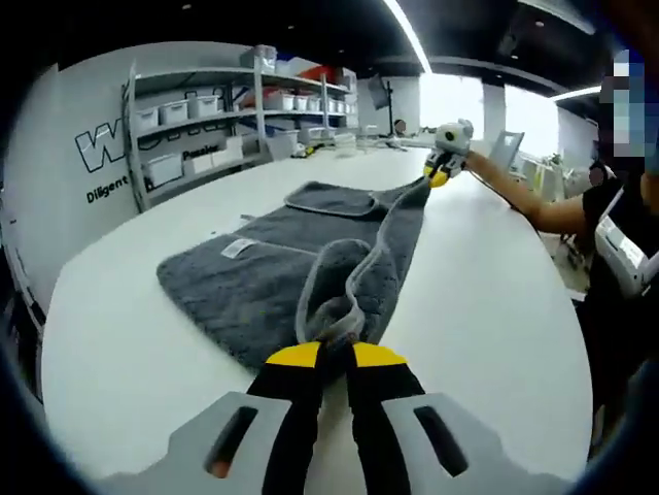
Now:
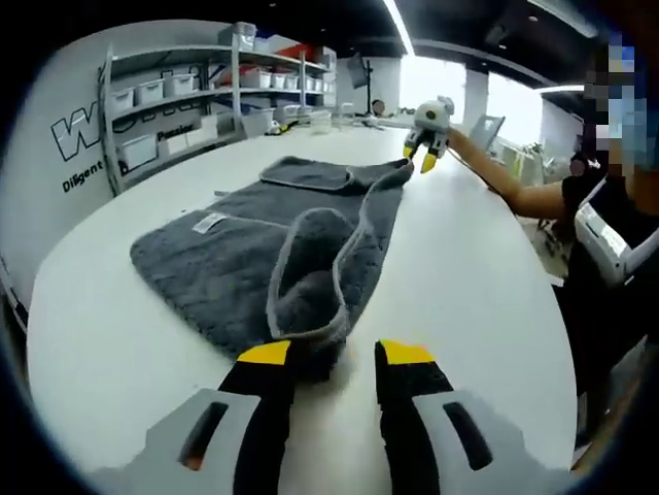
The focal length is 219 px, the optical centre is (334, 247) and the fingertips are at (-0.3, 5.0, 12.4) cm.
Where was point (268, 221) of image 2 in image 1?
[296, 247]
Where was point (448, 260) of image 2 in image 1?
[472, 281]
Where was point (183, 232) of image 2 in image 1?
[212, 256]
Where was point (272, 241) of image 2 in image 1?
[301, 269]
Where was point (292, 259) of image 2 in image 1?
[317, 286]
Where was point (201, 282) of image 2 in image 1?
[233, 307]
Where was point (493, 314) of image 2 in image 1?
[514, 330]
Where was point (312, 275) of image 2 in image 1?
[335, 299]
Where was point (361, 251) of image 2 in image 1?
[379, 267]
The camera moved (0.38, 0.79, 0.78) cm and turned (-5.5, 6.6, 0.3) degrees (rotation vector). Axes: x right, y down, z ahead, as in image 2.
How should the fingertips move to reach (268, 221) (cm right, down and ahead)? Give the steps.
Same point in image 1: (296, 247)
Lens distortion: small
Without the rotation = (296, 247) rotated by (5.5, -6.6, -0.3) degrees = (269, 226)
Disparity in y = 226 - 221 = 5 px, too small to triangulate
Depth ~ 27.5 cm
Right of the camera ~ -8.6 cm
Down from the camera ~ -3.4 cm
From the fingertips = (right, down, depth) - fingertips = (-8.6, -3.4, 27.5) - (-0.3, 5.0, 12.4) = (-8.3, -8.4, 15.1) cm
Between the fingers? no
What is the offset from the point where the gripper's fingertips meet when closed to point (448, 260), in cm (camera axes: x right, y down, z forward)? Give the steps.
Same point in image 1: (472, 281)
Lens distortion: too large to triangulate
Depth ~ 21.6 cm
Right of the camera ~ 12.5 cm
Down from the camera ~ 1.4 cm
From the fingertips = (right, down, depth) - fingertips = (12.5, 1.4, 21.6) - (-0.3, 5.0, 12.4) = (12.8, -3.6, 9.2) cm
Between the fingers? no
